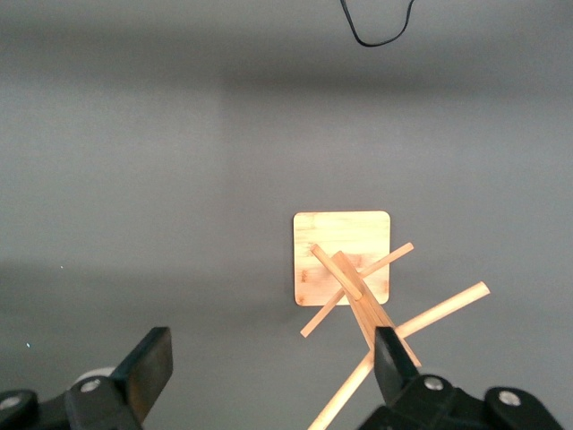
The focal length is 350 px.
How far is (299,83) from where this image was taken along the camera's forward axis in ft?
1.867

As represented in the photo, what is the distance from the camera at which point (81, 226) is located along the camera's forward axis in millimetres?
590

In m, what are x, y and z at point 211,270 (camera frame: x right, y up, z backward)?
(-0.133, -0.093, -0.598)

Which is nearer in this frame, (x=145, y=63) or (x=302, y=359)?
(x=145, y=63)

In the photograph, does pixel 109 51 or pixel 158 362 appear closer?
pixel 158 362

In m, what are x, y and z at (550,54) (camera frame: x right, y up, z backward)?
(0.430, 0.267, -0.565)

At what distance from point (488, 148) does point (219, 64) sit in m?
0.469

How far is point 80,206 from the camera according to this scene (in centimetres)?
58.7

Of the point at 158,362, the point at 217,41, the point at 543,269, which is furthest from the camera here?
the point at 543,269

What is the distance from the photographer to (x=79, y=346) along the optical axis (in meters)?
0.611

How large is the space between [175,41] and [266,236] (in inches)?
13.91

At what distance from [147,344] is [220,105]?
50.1cm

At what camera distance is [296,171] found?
1.912 feet

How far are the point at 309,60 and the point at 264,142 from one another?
0.153m

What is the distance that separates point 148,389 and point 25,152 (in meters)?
0.620

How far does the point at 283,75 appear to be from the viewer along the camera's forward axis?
0.568m

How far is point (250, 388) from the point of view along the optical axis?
2.034 ft

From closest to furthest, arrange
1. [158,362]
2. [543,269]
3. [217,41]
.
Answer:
[158,362]
[217,41]
[543,269]

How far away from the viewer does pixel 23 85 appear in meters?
0.567

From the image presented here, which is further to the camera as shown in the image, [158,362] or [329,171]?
[329,171]

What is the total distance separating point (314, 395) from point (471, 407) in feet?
1.925

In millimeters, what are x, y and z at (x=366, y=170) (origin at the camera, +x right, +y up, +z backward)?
(131, 77, -583)

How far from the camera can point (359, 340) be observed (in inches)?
24.12
